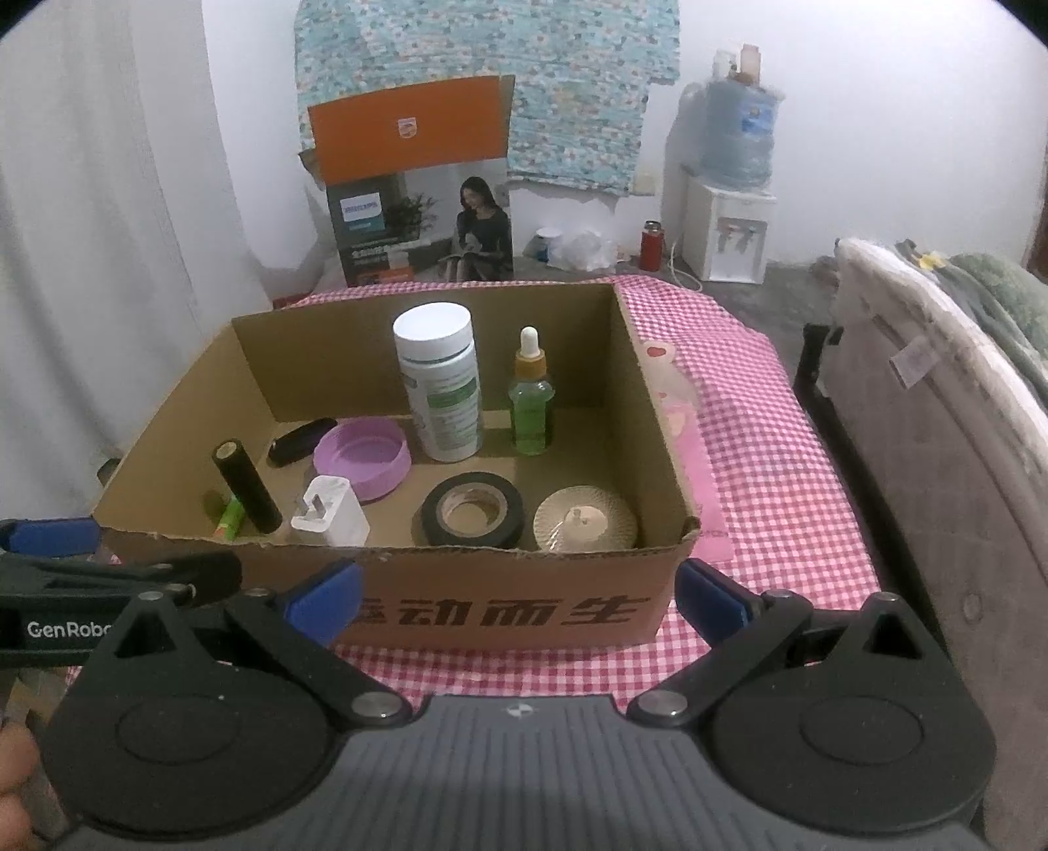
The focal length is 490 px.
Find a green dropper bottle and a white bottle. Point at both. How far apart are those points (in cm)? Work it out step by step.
Green dropper bottle: pixel (530, 406), depth ~ 33.2 cm
White bottle: pixel (439, 387), depth ~ 31.1 cm
Gap across the image ~ 6.0 cm
Depth gap = 33.2 - 31.1 = 2.1 cm
Distance = sqrt(gap across the image**2 + depth gap**2) = sqrt(6.0**2 + 2.1**2) = 6.4 cm
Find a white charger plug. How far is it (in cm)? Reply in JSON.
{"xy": [330, 514], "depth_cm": 26.9}
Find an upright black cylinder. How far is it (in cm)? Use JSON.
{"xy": [245, 484], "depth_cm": 28.3}
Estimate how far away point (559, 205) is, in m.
1.616
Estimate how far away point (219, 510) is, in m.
0.316
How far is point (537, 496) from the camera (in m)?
0.332
